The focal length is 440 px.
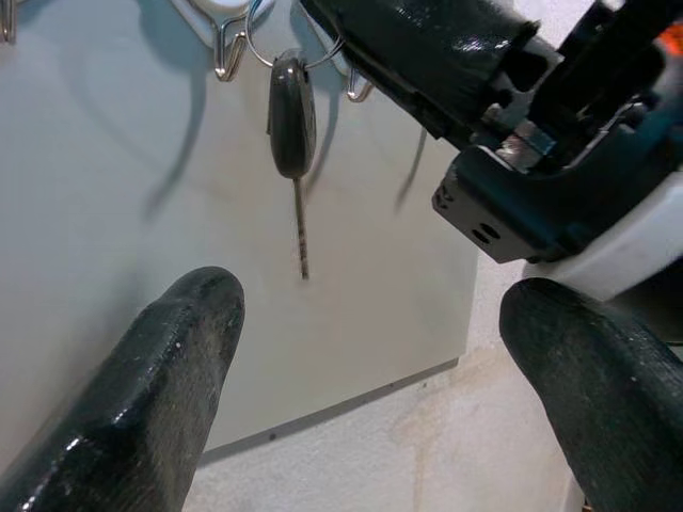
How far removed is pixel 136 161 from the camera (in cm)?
14.4

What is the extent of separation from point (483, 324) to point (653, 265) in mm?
235

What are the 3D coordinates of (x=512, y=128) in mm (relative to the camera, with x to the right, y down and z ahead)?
(37, -27, 95)

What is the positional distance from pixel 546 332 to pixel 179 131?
0.429ft

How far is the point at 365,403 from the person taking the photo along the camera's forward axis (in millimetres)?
249

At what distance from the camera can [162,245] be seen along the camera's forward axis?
0.156 metres

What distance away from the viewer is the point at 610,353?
6.7cm

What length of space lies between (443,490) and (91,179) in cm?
32.1

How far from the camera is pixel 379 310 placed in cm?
23.4

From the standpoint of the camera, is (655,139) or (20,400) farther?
(20,400)

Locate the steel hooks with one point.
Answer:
(226, 56)

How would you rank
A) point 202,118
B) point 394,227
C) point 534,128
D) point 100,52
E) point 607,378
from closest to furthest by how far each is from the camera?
point 607,378 → point 534,128 → point 100,52 → point 202,118 → point 394,227

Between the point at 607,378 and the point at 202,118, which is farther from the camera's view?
the point at 202,118

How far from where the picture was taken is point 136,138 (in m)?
0.143

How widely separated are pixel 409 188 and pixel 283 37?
0.315 feet

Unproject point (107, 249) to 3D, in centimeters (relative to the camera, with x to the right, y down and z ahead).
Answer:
(-8.0, -0.2, 14.5)

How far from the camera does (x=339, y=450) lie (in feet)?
0.802

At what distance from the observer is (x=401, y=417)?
0.274m
